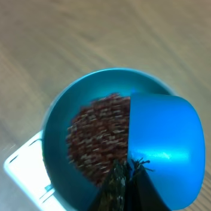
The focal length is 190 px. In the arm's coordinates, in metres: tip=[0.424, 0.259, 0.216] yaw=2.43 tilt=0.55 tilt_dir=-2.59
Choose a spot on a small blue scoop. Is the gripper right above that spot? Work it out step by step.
Small blue scoop: pixel (167, 147)
Going straight down, the gripper lands at: (110, 140)
Offset right in the image ~ 0.022 m
Offset up in the image ~ 0.011 m, after correcting for the viewing angle (in raw pixels, the point is below the landing spot)
Image right, in the arm's axes = (cos(yaw), sin(yaw)) = (cos(2.43), sin(2.43)) = (-0.757, 0.653)
Image up, in the arm's axes = (-sin(yaw), cos(yaw)) = (-0.653, -0.757)
Move = offset right * image right + offset up * image up = 0.022 * (-0.757, 0.653) + 0.011 * (-0.653, -0.757) = (-0.024, 0.006) m
New position = tip + move = (0.424, 0.259) + (-0.024, 0.006) = (0.400, 0.265) m
Distance to move = sqrt((-0.024)**2 + 0.006**2) = 0.025 m
Lined up (within 0.02 m)? 0.025 >= 0.02, so no
